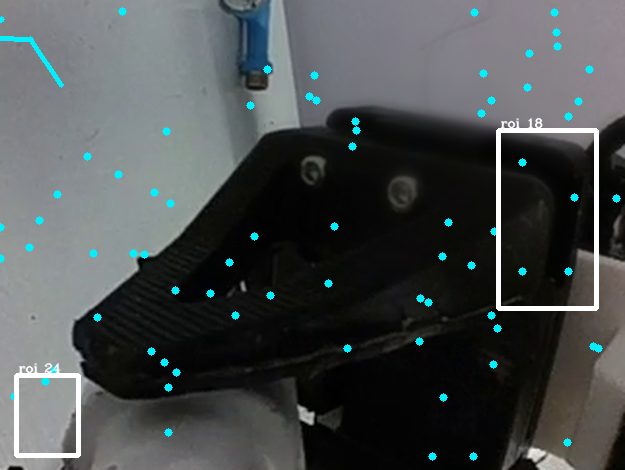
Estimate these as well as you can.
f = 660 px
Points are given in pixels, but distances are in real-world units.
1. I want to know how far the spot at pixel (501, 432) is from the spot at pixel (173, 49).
14.9 in
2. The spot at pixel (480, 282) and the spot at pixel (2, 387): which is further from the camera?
the spot at pixel (2, 387)
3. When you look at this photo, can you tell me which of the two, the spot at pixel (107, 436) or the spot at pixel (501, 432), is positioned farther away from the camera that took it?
the spot at pixel (501, 432)
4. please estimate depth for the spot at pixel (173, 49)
17.3 in
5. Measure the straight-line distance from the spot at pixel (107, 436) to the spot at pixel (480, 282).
2.5 in
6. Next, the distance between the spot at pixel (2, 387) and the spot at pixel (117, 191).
5.6 in
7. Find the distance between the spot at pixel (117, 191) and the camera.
15.0 in
